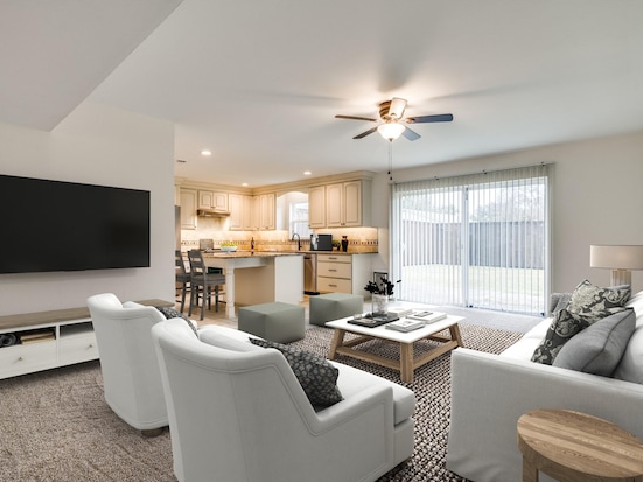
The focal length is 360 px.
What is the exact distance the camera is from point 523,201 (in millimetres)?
5292

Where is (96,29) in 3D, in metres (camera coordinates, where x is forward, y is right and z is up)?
(1.76, -1.07, 1.01)

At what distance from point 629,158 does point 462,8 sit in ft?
12.8

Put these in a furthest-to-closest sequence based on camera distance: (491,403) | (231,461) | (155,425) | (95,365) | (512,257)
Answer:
(512,257) → (95,365) → (155,425) → (491,403) → (231,461)

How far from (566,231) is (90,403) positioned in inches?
223

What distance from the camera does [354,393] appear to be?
5.42ft

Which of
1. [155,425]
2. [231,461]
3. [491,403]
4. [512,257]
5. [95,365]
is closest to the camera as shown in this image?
[231,461]

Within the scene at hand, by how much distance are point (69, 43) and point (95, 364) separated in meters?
2.65

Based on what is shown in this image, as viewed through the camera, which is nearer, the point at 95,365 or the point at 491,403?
the point at 491,403

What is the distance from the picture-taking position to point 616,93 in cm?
320

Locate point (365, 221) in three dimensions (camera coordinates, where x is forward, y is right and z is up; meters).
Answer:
(7.02, 0.86, 0.38)

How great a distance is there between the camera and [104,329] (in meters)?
2.17

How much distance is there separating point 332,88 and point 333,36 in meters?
0.77

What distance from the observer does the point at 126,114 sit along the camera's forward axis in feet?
11.9

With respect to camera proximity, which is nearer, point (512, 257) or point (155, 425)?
point (155, 425)

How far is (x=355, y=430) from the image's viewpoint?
149cm

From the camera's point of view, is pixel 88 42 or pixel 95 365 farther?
pixel 95 365

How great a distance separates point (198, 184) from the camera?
26.2 ft

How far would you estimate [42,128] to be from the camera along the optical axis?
3.14 metres

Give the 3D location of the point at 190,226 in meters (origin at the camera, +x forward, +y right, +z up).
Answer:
(7.85, -2.79, 0.30)

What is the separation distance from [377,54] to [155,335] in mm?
2239

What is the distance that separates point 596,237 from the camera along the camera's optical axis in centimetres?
471

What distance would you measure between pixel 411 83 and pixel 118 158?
283 centimetres
